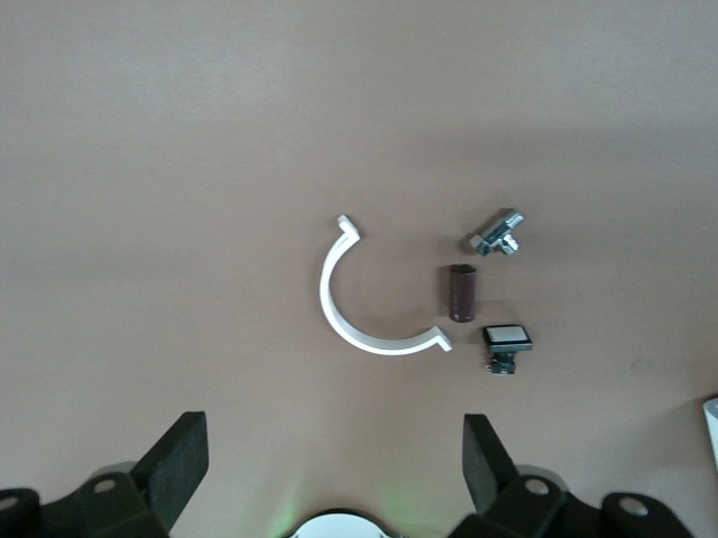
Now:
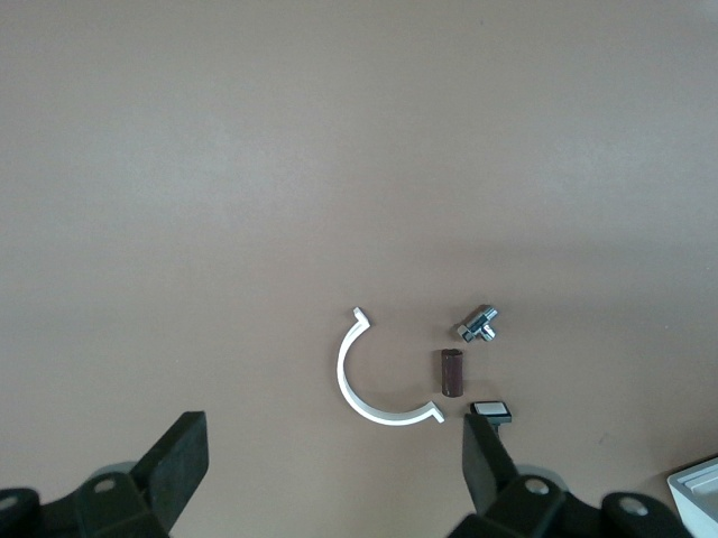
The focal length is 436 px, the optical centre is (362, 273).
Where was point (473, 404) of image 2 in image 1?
[487, 328]
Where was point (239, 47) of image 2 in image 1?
out of view
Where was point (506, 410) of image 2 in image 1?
[525, 336]
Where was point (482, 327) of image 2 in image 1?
[502, 238]
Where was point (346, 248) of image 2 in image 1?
[325, 136]
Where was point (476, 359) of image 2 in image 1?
[492, 275]
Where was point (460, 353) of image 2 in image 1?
[473, 270]
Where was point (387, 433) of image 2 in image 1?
[383, 362]
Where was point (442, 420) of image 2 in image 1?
[449, 349]
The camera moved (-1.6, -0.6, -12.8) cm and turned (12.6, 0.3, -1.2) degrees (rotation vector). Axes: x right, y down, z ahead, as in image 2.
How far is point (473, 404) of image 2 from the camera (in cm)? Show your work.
In image 1: (487, 328)
Lens distortion: small
With the camera's turn undone = (487, 328) rotated by (-12.6, -0.3, 1.2) degrees = (489, 433)
Shift in y = 433 − 404 = 29 px
Pixels from centre = 433 − 273 = 160 px
Depth = (focal length × move down − pixels from centre × move ahead) ÷ shift = (436 × (-0.6) − 160 × (-12.8)) ÷ 29 = (-261.6 − (-2048)) ÷ 29 = 1786.4 ÷ 29 = 61.6 cm
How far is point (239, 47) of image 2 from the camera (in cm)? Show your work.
In image 1: out of view, so can't triangulate
Estimated depth ≈ 55.3 cm
